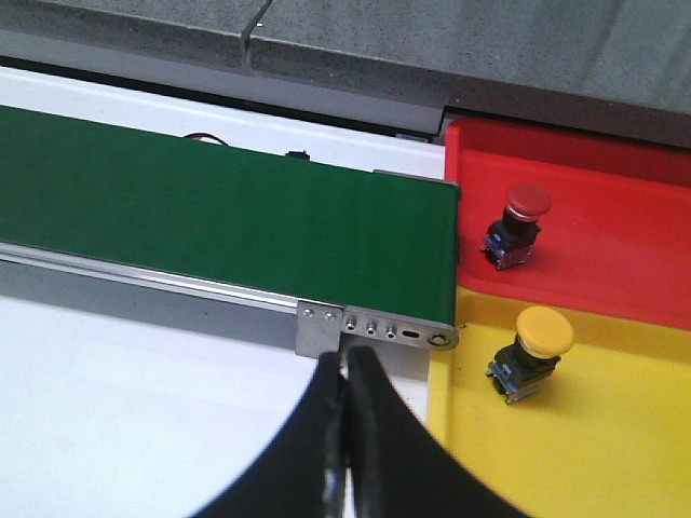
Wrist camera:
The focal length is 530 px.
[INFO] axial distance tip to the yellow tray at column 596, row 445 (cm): 21.4
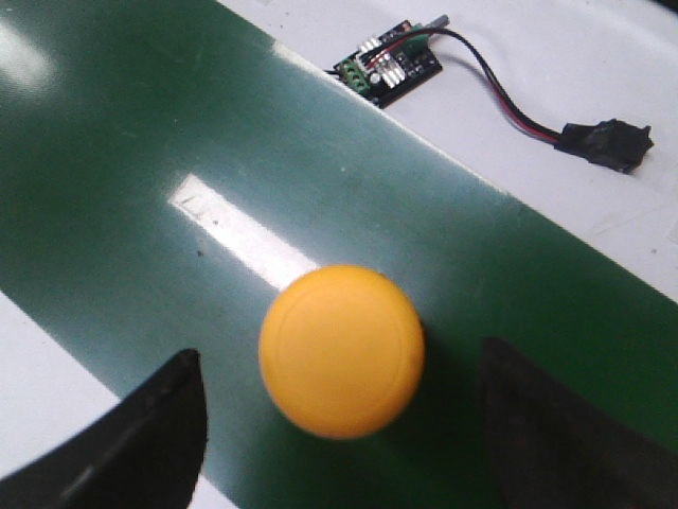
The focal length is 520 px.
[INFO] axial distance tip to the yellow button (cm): 1.1
